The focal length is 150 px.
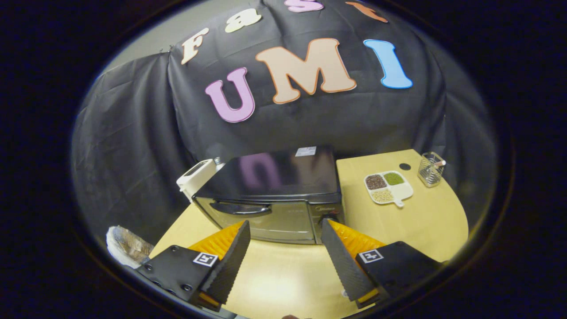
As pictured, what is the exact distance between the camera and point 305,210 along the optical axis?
0.669 ft

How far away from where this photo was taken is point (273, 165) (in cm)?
31.1

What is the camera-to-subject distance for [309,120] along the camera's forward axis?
23.46 inches

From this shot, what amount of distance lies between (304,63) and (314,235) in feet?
2.13

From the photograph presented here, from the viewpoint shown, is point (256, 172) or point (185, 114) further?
point (185, 114)

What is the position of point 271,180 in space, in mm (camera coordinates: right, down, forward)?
(-29, 32, 261)

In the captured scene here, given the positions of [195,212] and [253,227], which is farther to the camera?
[195,212]

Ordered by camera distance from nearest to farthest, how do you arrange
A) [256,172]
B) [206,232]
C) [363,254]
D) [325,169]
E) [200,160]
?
[363,254] < [325,169] < [256,172] < [206,232] < [200,160]

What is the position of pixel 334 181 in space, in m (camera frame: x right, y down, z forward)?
(0.073, 0.030, 0.216)

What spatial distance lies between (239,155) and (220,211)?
0.62 metres

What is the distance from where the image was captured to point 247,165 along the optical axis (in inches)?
13.72

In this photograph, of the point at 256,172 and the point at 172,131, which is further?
the point at 172,131

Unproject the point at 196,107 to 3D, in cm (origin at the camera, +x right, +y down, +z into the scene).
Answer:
(-52.8, -38.8, 66.5)

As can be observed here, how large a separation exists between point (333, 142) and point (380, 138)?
0.23 meters

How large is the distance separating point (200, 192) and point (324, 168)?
0.27 meters

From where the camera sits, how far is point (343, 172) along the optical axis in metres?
0.52

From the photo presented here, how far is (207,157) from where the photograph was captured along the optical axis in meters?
0.86

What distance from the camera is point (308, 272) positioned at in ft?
0.74

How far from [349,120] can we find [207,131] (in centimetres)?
76.2

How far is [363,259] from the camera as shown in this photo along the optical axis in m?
0.06

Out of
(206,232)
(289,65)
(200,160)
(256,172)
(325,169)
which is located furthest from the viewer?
(200,160)

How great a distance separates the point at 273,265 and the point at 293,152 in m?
0.32

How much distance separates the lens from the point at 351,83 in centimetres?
44.8
